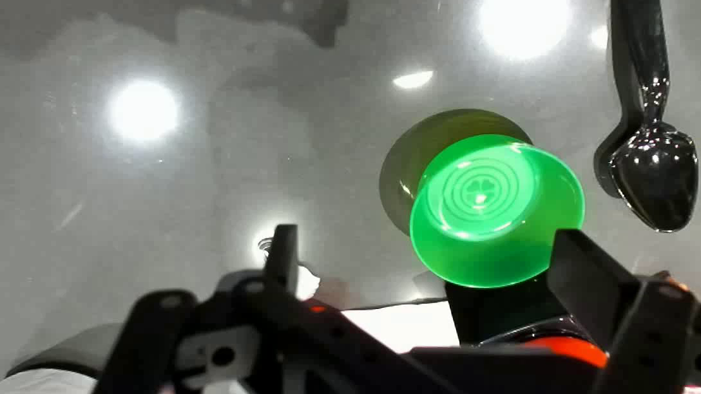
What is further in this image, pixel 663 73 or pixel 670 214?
pixel 670 214

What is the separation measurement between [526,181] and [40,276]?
1.390 ft

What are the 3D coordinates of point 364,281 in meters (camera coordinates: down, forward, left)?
(0.075, 0.422, -0.013)

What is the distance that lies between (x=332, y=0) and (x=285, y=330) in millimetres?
257

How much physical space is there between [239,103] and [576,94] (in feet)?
0.778

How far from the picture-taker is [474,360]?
9.4 centimetres

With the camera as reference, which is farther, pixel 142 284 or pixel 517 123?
pixel 142 284

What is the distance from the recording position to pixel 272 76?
326mm

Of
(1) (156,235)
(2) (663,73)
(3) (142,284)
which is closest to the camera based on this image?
(2) (663,73)

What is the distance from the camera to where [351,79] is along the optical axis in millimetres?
327

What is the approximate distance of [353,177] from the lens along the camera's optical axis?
0.368 meters

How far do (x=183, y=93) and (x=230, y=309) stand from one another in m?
0.259

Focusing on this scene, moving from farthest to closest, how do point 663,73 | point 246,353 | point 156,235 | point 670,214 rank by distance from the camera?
point 156,235 > point 670,214 > point 663,73 > point 246,353

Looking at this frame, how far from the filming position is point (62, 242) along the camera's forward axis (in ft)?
1.310

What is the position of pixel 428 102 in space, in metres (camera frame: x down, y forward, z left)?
(-0.067, 0.336, -0.055)

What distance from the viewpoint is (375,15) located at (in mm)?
305

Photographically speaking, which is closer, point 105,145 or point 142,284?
point 105,145

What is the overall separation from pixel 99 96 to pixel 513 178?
0.308m

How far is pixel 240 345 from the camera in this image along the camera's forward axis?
0.368ft

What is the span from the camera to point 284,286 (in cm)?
12.3

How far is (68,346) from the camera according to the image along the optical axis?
18.30 inches

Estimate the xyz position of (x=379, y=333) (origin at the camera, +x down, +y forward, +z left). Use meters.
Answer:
(0.129, 0.448, -0.027)

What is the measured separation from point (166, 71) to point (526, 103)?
252 millimetres
